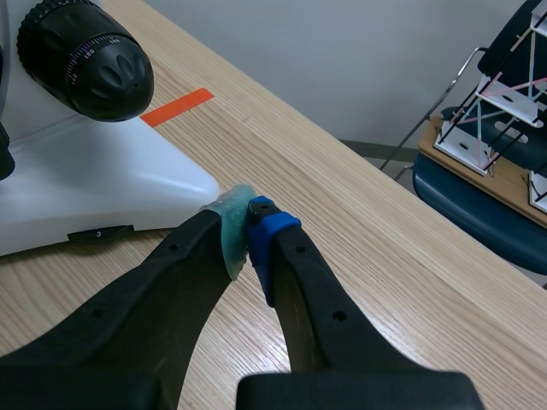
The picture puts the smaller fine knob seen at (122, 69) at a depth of 17 centimetres.
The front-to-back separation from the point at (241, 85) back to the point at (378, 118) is 86 centimetres.
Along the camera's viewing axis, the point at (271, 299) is 11 centimetres out.
